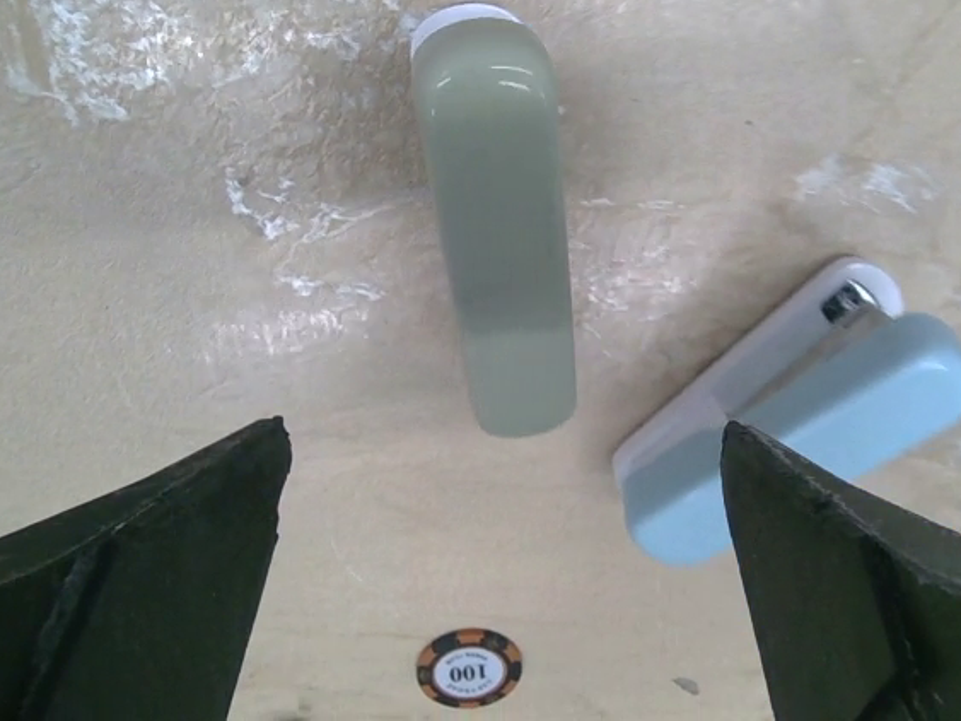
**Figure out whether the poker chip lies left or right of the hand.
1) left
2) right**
1) left

